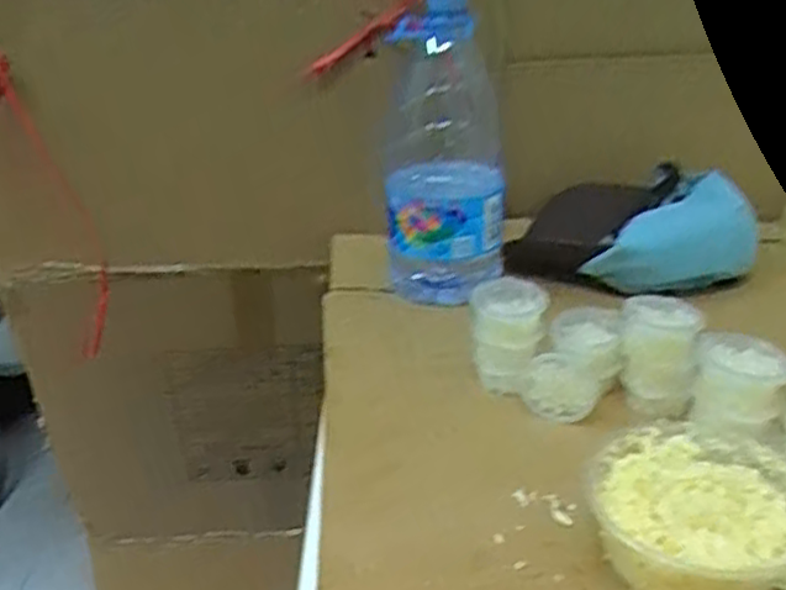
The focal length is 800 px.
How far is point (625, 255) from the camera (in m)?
0.681
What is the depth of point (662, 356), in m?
0.512
